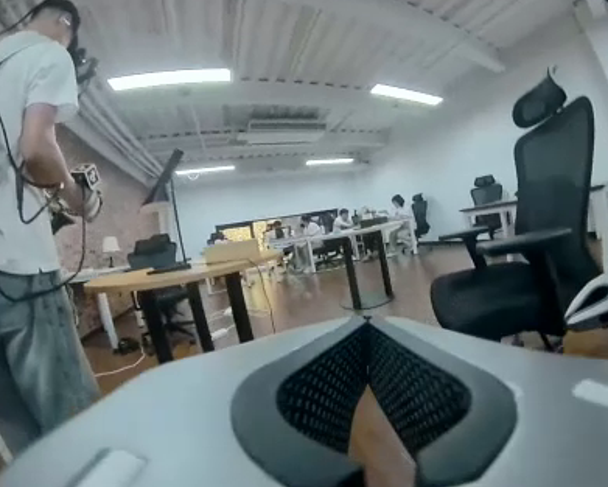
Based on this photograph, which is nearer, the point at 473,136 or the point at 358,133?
the point at 473,136

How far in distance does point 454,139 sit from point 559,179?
3761 mm

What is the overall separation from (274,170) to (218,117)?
180.8cm

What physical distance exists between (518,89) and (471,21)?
1.28 meters

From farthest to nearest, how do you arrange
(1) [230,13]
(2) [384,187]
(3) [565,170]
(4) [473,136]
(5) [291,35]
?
(2) [384,187] > (4) [473,136] > (5) [291,35] > (1) [230,13] > (3) [565,170]

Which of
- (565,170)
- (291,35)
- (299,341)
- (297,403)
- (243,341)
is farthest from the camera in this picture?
(291,35)

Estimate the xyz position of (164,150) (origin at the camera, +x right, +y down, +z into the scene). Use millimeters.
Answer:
(-2769, -1660, 4249)

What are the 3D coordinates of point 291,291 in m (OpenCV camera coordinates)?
(-0.182, 0.670, 3.374)

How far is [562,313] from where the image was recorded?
0.33 m

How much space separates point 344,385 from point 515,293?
66.2cm

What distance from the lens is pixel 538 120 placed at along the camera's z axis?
49.5cm

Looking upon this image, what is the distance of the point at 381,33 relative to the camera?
205.1 cm

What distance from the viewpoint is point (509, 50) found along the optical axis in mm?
1821

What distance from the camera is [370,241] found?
439.6 cm

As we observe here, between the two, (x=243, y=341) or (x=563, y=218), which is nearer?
(x=563, y=218)

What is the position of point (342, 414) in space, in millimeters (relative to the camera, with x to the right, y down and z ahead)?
(13, 75, 93)

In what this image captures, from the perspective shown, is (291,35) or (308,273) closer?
(291,35)

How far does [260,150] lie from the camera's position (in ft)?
16.17

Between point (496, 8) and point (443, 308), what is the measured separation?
11.126ft

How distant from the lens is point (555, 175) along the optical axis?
16.95 inches

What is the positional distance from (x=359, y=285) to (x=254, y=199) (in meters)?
3.40

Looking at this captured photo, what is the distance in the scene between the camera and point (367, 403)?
3.036ft

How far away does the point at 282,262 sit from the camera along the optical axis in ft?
17.41
